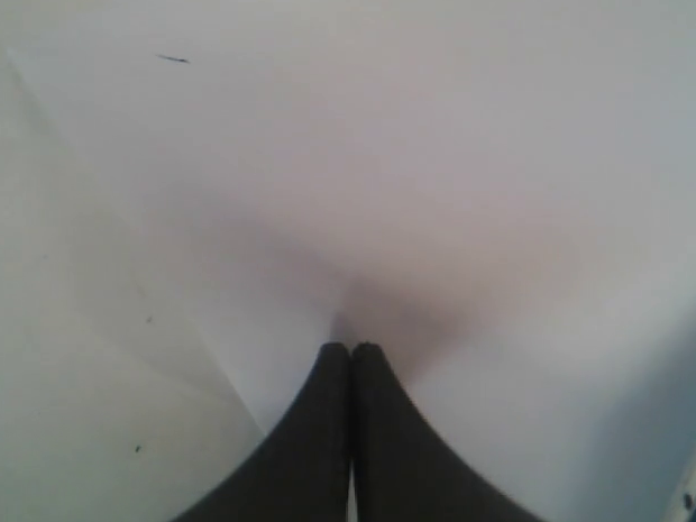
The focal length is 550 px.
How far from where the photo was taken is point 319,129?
5.61 inches

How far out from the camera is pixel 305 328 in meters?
0.128

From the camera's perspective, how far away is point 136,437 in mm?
117

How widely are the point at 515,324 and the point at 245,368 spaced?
66 mm

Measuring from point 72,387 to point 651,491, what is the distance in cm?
13.0

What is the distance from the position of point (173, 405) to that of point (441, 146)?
3.65 inches

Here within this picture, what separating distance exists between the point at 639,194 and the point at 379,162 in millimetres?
75

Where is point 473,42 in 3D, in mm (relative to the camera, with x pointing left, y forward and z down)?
(-37, 161, -64)

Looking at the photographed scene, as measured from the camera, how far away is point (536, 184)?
151 mm

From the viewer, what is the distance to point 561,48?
167mm

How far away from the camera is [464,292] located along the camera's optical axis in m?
0.138

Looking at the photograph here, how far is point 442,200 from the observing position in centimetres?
14.4

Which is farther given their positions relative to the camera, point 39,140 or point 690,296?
point 690,296

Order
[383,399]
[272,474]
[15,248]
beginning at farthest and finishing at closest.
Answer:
[15,248]
[383,399]
[272,474]

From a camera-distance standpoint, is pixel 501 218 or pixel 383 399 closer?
pixel 383 399

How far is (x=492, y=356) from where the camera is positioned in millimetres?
135

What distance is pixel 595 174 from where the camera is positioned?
156 mm

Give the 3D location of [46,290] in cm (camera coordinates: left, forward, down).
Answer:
(6.5, 12.0, 0.6)

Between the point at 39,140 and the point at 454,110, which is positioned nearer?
the point at 39,140

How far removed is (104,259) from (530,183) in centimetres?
11.0

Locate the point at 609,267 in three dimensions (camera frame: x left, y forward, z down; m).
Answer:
(-0.069, 0.148, 0.002)

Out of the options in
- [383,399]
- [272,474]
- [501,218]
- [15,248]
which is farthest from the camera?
[501,218]
